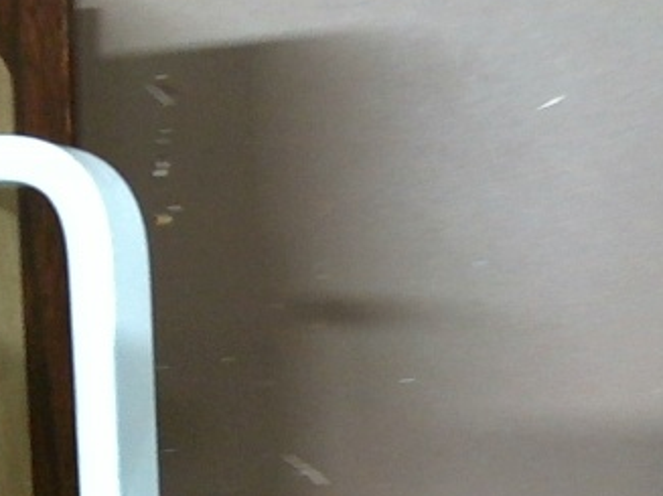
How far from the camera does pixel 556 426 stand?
0.246 metres

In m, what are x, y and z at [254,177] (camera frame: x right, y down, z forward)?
(-0.026, -0.024, 0.281)

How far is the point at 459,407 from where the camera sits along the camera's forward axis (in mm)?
257

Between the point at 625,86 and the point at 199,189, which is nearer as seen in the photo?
the point at 625,86

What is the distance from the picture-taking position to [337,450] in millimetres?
271

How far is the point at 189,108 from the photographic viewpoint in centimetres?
28.9

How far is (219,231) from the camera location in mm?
285

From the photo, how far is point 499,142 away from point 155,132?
0.125 m

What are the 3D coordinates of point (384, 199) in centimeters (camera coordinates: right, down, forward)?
(1.8, -1.6, 26.5)

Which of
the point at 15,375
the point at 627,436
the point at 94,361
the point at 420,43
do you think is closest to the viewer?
the point at 94,361

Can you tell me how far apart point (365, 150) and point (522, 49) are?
0.197ft

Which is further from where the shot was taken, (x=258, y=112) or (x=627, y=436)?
(x=258, y=112)

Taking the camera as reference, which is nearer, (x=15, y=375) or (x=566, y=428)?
(x=15, y=375)

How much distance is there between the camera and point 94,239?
12.7 centimetres

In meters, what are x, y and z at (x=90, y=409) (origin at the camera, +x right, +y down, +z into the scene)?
(-0.038, 0.026, 0.125)

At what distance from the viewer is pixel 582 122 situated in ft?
0.799

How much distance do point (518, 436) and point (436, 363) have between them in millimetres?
36

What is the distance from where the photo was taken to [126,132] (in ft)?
0.977

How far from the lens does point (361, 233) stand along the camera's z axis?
0.268 m

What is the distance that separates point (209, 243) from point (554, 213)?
0.398 feet

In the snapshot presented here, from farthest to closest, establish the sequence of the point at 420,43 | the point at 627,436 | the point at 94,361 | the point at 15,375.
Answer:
the point at 420,43
the point at 627,436
the point at 15,375
the point at 94,361

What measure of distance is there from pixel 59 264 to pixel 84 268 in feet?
0.189
